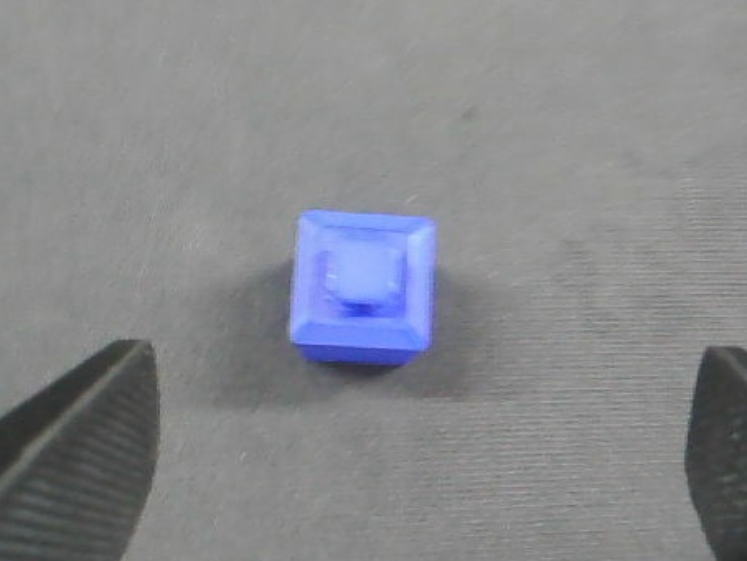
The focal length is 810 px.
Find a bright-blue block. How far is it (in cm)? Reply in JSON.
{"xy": [361, 291], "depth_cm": 26.5}
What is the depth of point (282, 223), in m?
0.362
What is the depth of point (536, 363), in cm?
35.6
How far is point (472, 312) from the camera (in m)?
0.359
